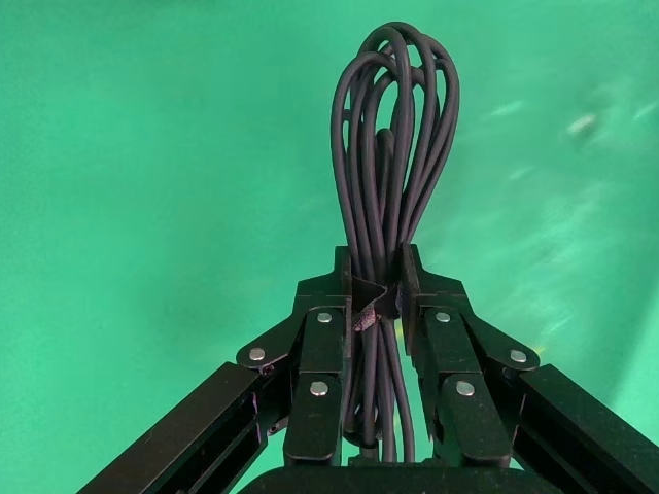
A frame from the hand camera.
Out of the spot at [324, 307] and the spot at [645, 178], which one is the farther away?
Answer: the spot at [645, 178]
Out of the spot at [566, 411] and the spot at [652, 251], which one is the farther away?
Answer: the spot at [652, 251]
Out of the spot at [471, 346] and the spot at [165, 165], which one is the farther away?
Answer: the spot at [165, 165]
What distance is the spot at [562, 132] from the camera at? Round it. Write numbers in words.
Answer: eight inches
How far are the spot at [165, 165] and the spot at [562, 132] from each other? Round it. Write numbers in words.
Answer: eight inches
I'm wondering how far the spot at [645, 178] is from the spot at [471, 346]. Round it. Write numbers in words.
Answer: six inches
